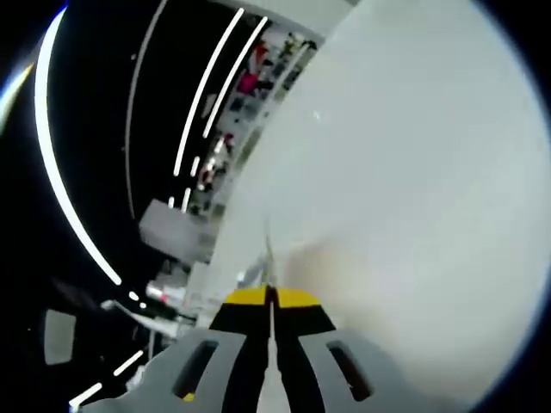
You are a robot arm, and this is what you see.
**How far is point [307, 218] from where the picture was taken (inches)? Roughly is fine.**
Approximately 7in.

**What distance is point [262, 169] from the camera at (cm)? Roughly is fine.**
Approximately 48cm.

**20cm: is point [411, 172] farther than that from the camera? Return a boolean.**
False

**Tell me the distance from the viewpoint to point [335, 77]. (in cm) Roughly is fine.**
Approximately 25cm.

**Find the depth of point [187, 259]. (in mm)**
Approximately 3952mm.

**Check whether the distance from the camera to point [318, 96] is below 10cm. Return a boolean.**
False

